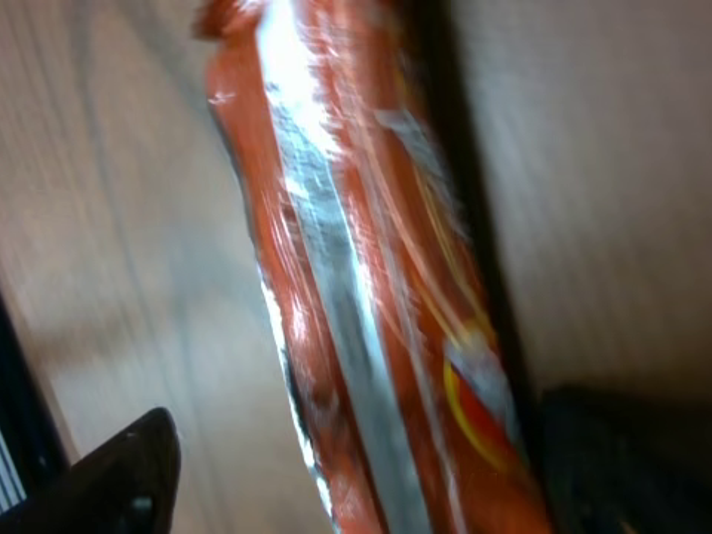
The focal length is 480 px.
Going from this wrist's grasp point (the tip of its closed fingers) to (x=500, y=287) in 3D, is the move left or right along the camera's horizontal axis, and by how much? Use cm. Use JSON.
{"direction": "right", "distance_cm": 2.9}

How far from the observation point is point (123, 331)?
0.584ft

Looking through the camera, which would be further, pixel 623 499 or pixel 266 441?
pixel 266 441

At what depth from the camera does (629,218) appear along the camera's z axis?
0.256ft

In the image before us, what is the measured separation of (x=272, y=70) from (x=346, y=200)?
2.6 cm

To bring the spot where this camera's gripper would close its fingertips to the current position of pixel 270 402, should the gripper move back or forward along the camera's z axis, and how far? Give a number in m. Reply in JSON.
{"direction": "forward", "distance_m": 0.044}

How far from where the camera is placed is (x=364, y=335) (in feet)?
0.282

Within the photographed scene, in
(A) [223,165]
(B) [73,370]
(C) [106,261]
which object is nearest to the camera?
(A) [223,165]

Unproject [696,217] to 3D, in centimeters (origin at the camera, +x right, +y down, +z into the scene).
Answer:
(5.2, -0.8, 7.3)

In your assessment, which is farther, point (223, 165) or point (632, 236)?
point (223, 165)

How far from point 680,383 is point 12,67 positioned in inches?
9.29

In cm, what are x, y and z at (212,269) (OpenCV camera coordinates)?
(-4.2, 0.1, 14.2)

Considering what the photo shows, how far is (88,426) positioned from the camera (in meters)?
0.214

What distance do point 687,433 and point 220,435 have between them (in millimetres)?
129

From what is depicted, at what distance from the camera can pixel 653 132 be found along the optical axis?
0.242 ft

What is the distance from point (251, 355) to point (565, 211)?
0.310 ft

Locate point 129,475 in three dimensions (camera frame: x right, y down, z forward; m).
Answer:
(-0.032, 0.029, 0.067)

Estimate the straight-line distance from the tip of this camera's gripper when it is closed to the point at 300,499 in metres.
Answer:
0.059

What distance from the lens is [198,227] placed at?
0.465 feet

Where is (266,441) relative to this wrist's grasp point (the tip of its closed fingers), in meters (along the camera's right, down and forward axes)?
(-0.026, 0.018, 0.049)

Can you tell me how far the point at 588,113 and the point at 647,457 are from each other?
0.054 meters

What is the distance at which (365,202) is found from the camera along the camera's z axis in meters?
0.081

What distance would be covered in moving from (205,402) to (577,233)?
0.413 ft

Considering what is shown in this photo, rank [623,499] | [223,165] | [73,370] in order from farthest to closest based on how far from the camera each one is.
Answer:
[73,370] → [223,165] → [623,499]

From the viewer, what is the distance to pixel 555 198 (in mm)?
84

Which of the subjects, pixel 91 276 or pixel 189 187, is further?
pixel 91 276

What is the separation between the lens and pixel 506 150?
0.283ft
